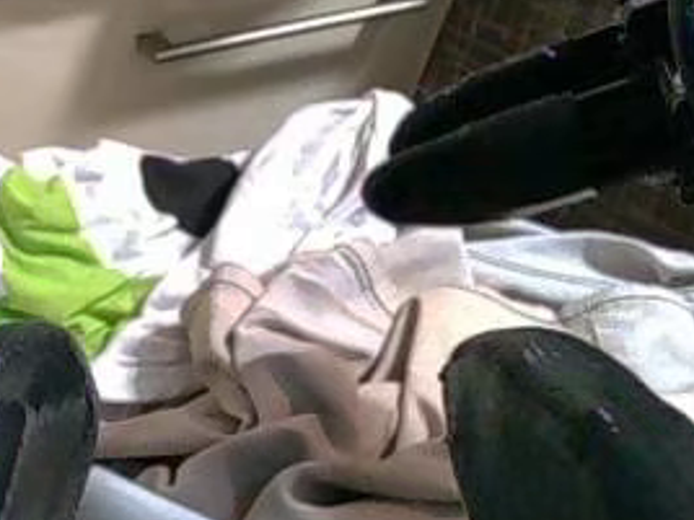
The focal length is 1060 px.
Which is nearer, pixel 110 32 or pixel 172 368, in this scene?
pixel 172 368

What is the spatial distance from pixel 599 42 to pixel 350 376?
0.509 feet

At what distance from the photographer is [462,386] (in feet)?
0.34

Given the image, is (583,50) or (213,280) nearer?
(583,50)

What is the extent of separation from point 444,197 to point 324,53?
19.85 inches

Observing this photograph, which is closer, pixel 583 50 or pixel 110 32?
pixel 583 50

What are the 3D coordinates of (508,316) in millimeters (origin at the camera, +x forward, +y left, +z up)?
(422, -61, -22)

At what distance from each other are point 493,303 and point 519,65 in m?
0.15

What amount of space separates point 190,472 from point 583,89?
0.587 ft

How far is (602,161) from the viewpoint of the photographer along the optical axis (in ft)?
0.84

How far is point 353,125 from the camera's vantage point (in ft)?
1.90

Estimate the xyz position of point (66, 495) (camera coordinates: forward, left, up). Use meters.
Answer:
(0.088, 0.024, -0.020)

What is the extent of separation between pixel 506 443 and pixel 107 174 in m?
0.45

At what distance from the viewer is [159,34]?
666 millimetres

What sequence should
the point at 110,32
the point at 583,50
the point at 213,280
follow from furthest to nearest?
the point at 110,32, the point at 213,280, the point at 583,50

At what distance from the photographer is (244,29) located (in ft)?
2.31

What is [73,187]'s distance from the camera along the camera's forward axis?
0.50m

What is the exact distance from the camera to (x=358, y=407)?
36.6 cm

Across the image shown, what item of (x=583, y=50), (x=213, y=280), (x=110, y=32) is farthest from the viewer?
(x=110, y=32)

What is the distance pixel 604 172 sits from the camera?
257 mm

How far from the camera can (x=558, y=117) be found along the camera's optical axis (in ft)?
0.84

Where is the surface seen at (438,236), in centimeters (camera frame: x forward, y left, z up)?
(45.3, -3.7, 0.9)

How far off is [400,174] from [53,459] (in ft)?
0.67
